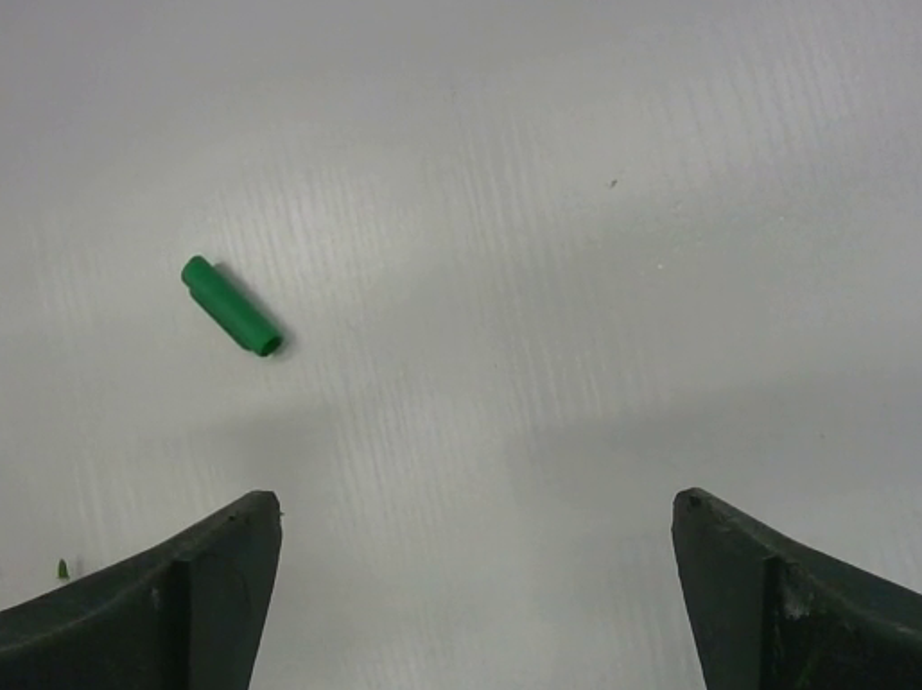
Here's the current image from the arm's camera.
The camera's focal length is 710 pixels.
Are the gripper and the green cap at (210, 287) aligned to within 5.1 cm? Nope.
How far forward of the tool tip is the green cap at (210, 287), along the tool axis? 10.9 cm.
